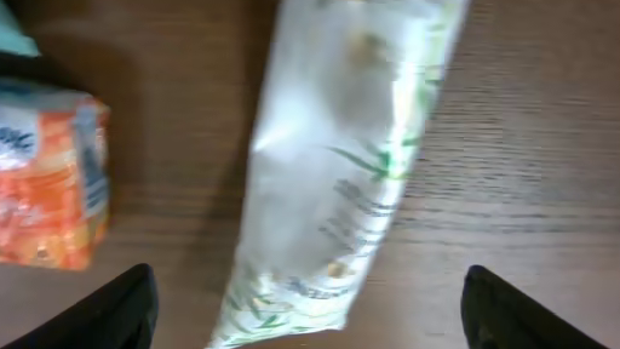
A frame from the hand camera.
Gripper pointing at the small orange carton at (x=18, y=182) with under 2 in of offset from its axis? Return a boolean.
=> False
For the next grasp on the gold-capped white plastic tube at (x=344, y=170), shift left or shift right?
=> right
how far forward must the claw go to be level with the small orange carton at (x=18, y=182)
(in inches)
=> 2
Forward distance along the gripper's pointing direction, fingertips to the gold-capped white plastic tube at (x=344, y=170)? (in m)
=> 0.04
